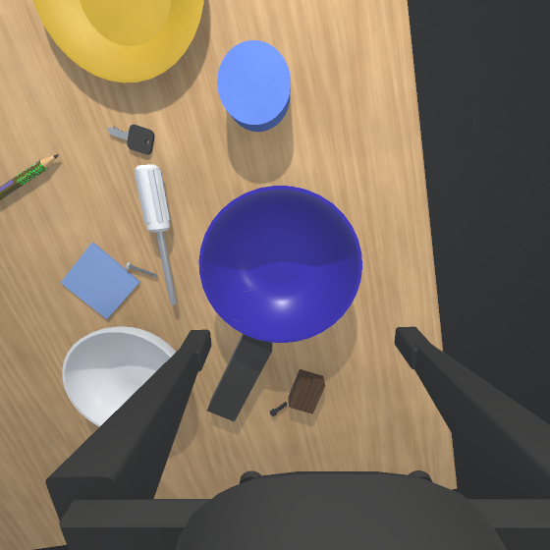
Gripper needs to go left or right to reach the screwdriver? Use a full sentence.
To line up with the screwdriver, the gripper must shift left.
The bolt at pixel column 278, row 409, left or right of the fingertips, and how much? Use a full sentence.
The left-right offset of the bolt at pixel column 278, row 409 with respect to the end effector is 1.3 cm left.
What's the distance from the claw tips to the bolt at pixel column 130, row 265? Use a full sentence.
The separation between the fingertips and the bolt at pixel column 130, row 265 measures 23.4 cm.
Side of the bowl at pixel column 280, row 264 with respect to the end effector: left or right? Use a full sentence.
Relative to the gripper, the bowl at pixel column 280, row 264 is on the left.
vertical distance from gripper axis to the key (gripper frame)? Use a full sentence.
To bring the jaws onto the key vertically in the wrist view, the gripper should travel 11.4 cm up.
How far in front of the tool tip does the key sit along the approach axis, ignoring sideways offset? Use a full sentence.
The remaining forward travel before the fingers are even with the key is 16.3 cm.
